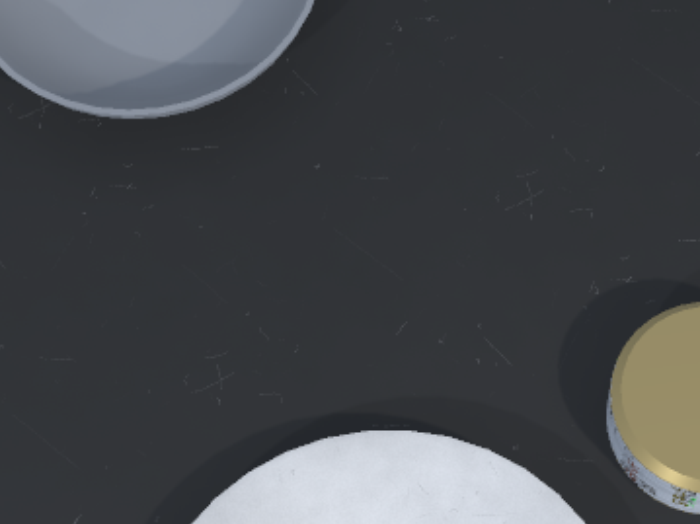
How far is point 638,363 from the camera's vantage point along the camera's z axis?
752 mm

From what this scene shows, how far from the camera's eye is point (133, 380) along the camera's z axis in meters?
0.80

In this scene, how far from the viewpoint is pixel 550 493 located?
2.441ft

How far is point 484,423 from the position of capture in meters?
0.78

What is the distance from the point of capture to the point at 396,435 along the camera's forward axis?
29.89 inches

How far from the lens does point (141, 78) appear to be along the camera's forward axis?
860 millimetres

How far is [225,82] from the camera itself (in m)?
0.84
